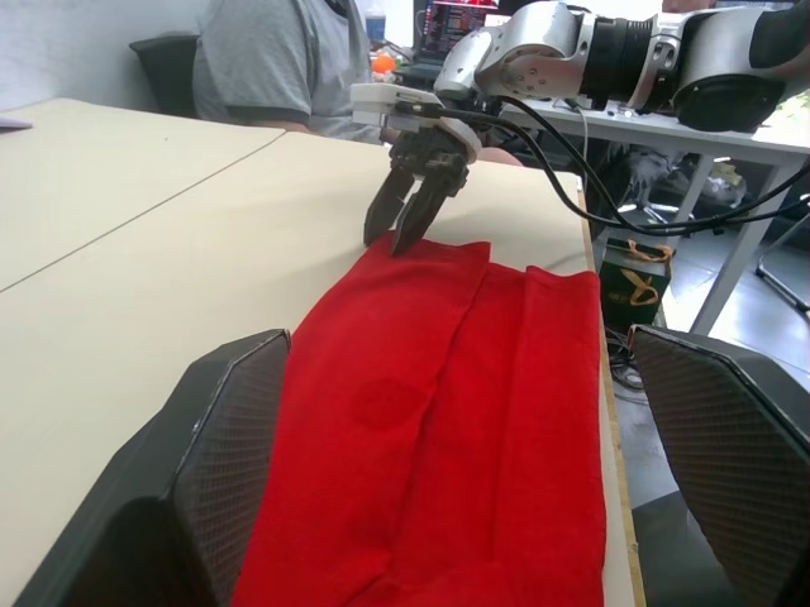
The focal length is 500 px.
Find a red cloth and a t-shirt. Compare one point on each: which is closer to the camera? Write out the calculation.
Red cloth: pixel (437, 471), depth ≈ 22.3 cm
T-shirt: pixel (276, 60), depth ≈ 85.4 cm
Depths: 22.3 < 85.4
Closer to the camera: red cloth
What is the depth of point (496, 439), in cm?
24.0
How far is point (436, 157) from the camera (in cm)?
35.5
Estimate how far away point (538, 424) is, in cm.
24.9
